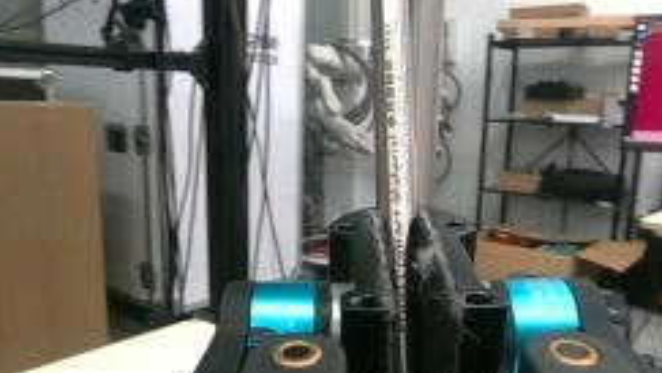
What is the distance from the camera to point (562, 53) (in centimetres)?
294.8

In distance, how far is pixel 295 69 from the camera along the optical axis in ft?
8.135

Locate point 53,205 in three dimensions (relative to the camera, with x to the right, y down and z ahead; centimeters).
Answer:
(-84.1, 5.9, 179.6)

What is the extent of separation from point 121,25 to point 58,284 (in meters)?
0.920

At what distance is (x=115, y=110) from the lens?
7.197 feet

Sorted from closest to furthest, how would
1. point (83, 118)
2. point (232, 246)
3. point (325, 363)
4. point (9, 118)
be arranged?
point (325, 363) → point (232, 246) → point (9, 118) → point (83, 118)

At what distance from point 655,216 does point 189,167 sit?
1.147 m

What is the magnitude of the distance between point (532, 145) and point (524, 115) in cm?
28.3

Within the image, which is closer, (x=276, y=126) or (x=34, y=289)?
(x=34, y=289)

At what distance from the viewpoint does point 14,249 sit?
5.627 feet

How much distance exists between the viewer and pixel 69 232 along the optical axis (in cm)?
183.8

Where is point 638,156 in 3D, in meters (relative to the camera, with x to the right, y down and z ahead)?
(1.438, -0.138, 2.769)

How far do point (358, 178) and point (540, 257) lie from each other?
1097 mm

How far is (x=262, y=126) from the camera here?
2.342 m

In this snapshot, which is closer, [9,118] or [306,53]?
[9,118]

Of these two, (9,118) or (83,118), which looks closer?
(9,118)

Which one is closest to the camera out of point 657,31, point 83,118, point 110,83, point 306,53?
point 657,31

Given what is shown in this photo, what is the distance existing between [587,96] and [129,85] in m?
2.010

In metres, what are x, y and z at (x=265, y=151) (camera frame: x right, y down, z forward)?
(-0.258, -0.136, 2.369)

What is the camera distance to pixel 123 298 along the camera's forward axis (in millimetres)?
2321

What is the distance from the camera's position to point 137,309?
2270 mm

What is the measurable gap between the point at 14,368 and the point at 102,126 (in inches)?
36.61

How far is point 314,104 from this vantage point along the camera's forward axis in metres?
2.827
